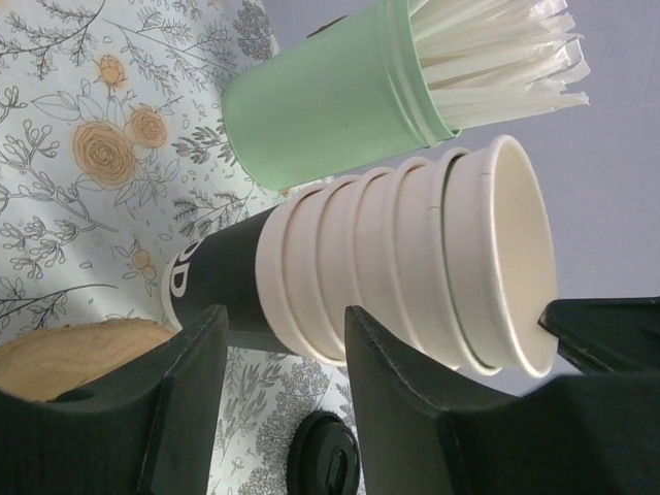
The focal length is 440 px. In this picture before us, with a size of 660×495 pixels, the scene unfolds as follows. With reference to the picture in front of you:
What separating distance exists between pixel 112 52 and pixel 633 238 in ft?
1.654

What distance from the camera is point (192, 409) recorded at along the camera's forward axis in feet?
0.290

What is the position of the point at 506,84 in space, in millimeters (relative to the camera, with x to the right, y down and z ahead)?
(125, -116, 325)

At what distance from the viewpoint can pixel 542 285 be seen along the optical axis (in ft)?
0.652

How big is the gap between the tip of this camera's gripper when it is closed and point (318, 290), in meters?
0.018

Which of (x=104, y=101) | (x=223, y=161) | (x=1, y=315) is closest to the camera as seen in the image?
(x=1, y=315)

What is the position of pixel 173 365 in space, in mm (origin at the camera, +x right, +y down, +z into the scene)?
(-32, 24, 88)

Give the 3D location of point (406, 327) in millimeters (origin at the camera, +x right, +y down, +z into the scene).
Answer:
(27, 28, 158)

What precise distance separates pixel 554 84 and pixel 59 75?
317 mm

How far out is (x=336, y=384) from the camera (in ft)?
1.373

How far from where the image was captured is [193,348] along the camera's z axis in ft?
0.324

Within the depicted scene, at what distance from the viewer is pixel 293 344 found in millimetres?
185

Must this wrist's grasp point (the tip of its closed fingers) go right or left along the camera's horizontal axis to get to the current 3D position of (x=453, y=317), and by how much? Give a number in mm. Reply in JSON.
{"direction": "right", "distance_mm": 55}

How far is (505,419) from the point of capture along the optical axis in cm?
4.5

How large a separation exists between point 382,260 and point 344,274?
0.046 ft

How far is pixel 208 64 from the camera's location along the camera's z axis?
0.343 meters

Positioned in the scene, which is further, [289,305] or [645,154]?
[645,154]

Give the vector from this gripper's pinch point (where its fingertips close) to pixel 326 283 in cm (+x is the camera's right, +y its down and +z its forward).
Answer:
(1.3, -0.7, 1.4)

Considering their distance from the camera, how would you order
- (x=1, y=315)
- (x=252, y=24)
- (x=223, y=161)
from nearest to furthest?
(x=1, y=315) < (x=223, y=161) < (x=252, y=24)

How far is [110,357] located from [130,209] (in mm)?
114

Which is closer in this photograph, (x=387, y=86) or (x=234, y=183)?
(x=387, y=86)

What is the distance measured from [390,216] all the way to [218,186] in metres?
0.204

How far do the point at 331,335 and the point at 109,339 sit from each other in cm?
9.0

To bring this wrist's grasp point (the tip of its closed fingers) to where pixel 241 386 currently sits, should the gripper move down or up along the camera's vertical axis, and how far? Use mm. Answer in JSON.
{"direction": "down", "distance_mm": 79}

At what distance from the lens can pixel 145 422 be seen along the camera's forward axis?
0.062 metres

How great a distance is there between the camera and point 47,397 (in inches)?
6.20

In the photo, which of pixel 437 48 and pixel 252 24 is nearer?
pixel 437 48
